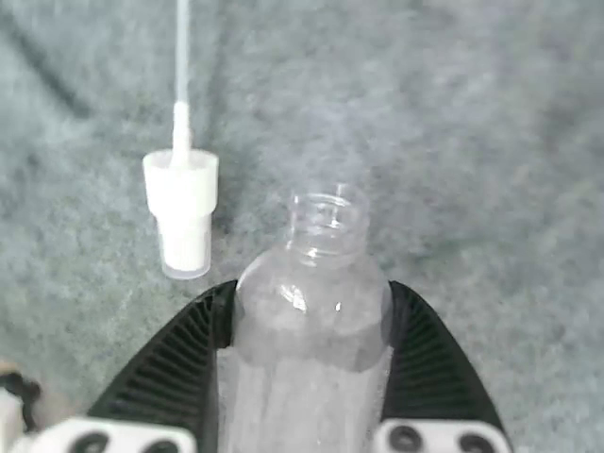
Say the depth of the surface at (487,260). Give it in inches. Answer in a sentence.
Answer: Seen from the camera, the surface at (487,260) lies at a depth of 6.5 in.
Measure how far the surface at (581,31) and the surface at (355,40) are from each other. Give it in inches. Answer in a sentence.
Answer: The vector from the surface at (581,31) to the surface at (355,40) has a length of 2.8 in.
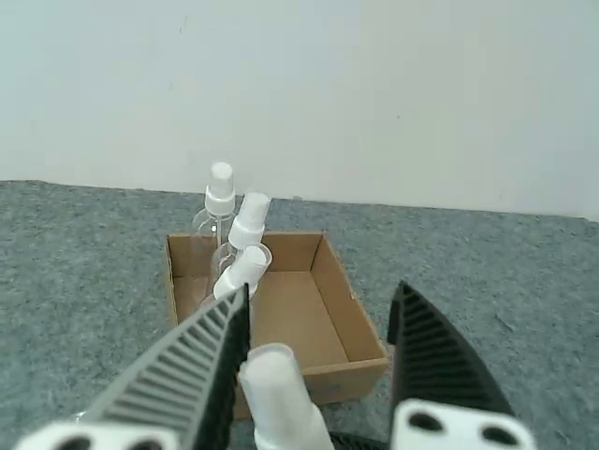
Say the depth of the surface at (270,20). Give it in inches. Answer in a sentence.
Answer: Seen from the camera, the surface at (270,20) lies at a depth of 16.6 in.
Measure how far the surface at (533,156) and the white wall at (374,93) are from each other. Give it in inches. Answer in a sentence.
Answer: The vector from the surface at (533,156) to the white wall at (374,93) has a length of 10.6 in.
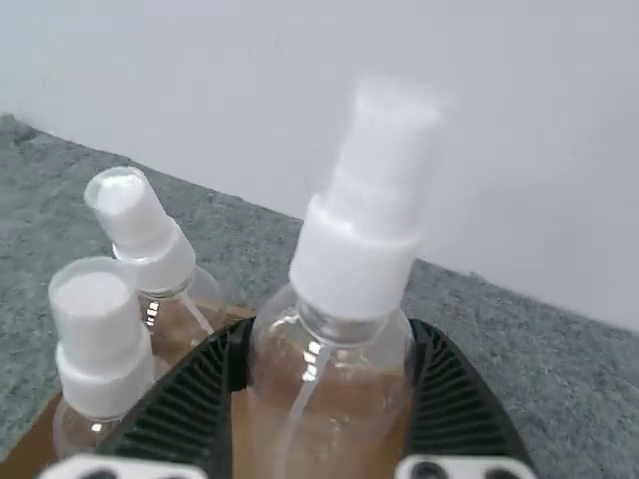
Say the depth of the surface at (170,415). Give it in inches. Answer in a sentence.
Answer: Seen from the camera, the surface at (170,415) lies at a depth of 3.4 in.
Measure how far the surface at (274,130) and the surface at (279,239) are from each other. Give it in inches. Answer in a sentence.
Answer: The vector from the surface at (274,130) to the surface at (279,239) has a length of 3.3 in.
